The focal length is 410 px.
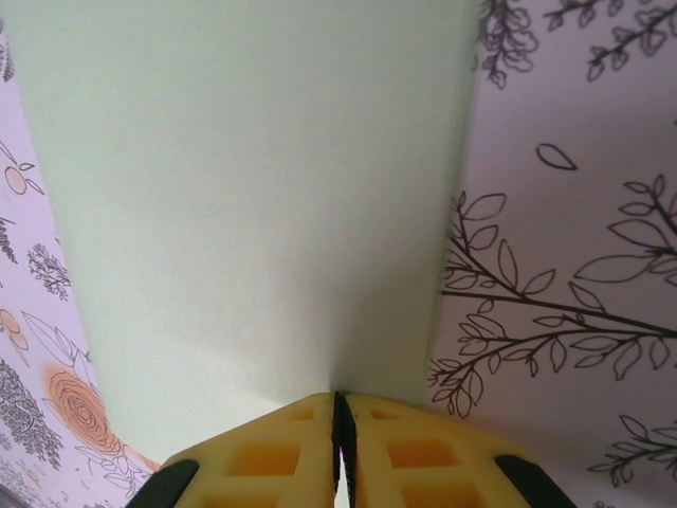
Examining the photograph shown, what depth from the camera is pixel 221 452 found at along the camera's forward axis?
65 millimetres

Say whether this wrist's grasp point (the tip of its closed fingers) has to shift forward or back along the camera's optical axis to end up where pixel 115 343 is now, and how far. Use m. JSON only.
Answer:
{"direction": "forward", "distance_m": 0.029}

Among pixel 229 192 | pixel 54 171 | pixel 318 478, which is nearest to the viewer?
pixel 318 478

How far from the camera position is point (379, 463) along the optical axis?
2.44 inches

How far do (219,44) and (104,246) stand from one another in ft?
0.21

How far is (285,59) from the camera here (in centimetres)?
6.5

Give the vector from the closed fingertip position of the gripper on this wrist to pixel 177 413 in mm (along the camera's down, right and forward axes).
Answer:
(12, -51, 30)

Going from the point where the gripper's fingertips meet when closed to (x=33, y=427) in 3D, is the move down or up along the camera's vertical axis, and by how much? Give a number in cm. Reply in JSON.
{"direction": "down", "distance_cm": 4.3}

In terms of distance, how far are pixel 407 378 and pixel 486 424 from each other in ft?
0.06

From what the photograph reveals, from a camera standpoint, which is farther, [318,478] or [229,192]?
[229,192]

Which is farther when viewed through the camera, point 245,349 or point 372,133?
point 245,349

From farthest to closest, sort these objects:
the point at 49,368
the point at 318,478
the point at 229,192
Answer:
the point at 49,368 > the point at 229,192 > the point at 318,478

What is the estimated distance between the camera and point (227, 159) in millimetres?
77

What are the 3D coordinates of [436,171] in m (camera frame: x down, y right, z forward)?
(-0.012, 0.014, 0.063)

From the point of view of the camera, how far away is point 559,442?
72mm

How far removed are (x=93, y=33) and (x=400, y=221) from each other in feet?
0.23

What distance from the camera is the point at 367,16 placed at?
0.189 feet

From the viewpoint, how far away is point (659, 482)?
67mm

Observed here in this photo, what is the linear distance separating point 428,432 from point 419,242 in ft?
0.11

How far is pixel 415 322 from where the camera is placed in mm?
75

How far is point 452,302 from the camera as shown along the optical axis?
71 millimetres

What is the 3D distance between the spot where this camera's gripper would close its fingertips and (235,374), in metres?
0.03

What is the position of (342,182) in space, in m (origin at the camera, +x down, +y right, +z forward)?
(-0.012, 0.000, 0.069)

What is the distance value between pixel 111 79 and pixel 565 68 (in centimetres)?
8.1

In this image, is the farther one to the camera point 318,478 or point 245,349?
point 245,349

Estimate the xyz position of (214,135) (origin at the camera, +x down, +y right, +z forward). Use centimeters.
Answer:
(-2.2, -2.4, 7.7)
